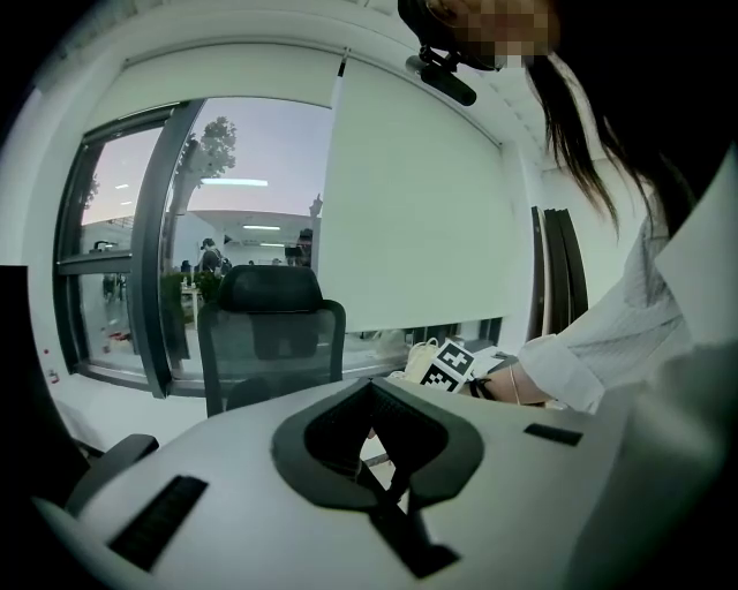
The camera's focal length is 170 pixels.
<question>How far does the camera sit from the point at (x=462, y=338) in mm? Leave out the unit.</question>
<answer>1653</answer>
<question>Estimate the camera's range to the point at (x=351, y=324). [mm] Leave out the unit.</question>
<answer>786</answer>
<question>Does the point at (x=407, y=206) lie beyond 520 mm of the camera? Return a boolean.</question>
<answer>True</answer>
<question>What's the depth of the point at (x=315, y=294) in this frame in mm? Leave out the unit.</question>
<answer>611</answer>
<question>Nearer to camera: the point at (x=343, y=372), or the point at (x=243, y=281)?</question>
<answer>point at (x=243, y=281)</answer>
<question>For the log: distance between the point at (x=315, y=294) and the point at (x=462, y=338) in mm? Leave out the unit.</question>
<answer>1636</answer>
